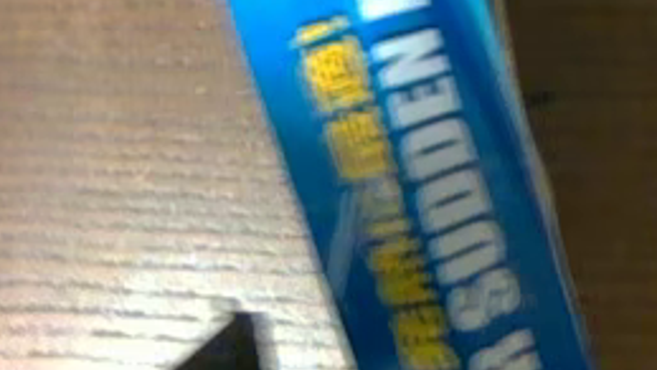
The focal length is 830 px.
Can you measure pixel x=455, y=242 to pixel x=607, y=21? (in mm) 105 mm
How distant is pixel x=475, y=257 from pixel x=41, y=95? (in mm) 135 mm
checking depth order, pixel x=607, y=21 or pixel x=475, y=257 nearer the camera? Pixel x=475, y=257
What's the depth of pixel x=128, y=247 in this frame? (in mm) 188 mm
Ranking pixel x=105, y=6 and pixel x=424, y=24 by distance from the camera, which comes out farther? Pixel x=105, y=6
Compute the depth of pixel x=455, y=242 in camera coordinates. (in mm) 78 mm
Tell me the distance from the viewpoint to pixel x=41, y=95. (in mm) 188 mm
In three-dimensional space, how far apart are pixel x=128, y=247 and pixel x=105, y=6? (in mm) 52 mm
